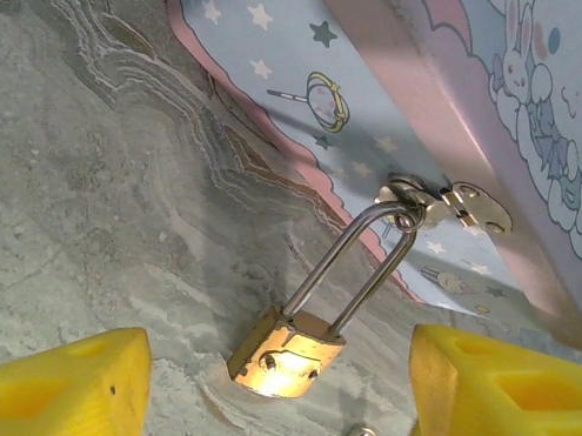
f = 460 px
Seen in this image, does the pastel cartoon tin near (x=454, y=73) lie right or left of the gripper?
right
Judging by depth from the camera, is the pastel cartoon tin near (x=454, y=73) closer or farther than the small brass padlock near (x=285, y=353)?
closer
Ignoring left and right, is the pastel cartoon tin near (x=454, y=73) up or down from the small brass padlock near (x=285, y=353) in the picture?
up
